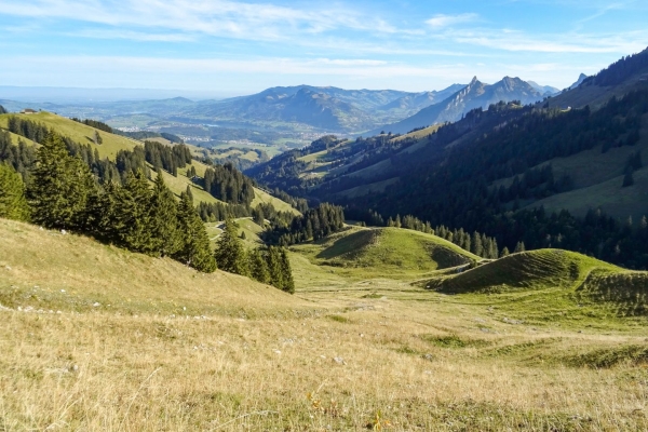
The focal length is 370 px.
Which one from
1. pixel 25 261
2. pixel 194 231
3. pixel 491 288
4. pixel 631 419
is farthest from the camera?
pixel 491 288

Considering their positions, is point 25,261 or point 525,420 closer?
point 525,420

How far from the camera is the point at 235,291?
1818 inches

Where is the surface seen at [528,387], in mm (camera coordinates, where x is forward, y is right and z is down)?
(14398, 8072, 6751)

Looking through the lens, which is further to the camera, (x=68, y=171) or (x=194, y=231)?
(x=194, y=231)

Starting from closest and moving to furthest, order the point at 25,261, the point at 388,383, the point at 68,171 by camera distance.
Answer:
the point at 388,383 < the point at 25,261 < the point at 68,171

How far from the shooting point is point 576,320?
46.2m

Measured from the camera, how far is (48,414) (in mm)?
6727

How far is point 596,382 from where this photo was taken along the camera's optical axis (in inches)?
565

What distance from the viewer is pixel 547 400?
458 inches

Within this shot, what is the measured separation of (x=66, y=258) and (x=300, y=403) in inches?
1244

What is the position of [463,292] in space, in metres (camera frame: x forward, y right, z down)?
(66.62, 25.52, 13.90)

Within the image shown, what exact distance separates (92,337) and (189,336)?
470 cm

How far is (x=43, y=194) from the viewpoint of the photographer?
39750mm

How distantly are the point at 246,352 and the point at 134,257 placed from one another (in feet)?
90.0

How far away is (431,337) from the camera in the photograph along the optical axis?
30.2m

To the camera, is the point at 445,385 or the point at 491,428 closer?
the point at 491,428

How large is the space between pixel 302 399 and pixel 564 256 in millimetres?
69860

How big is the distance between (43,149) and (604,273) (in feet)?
266

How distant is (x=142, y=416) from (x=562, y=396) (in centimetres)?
1241

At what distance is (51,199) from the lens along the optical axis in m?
39.6

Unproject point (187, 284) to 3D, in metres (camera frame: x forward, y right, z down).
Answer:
(40.22, -15.05, 7.56)

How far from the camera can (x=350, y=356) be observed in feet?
65.4
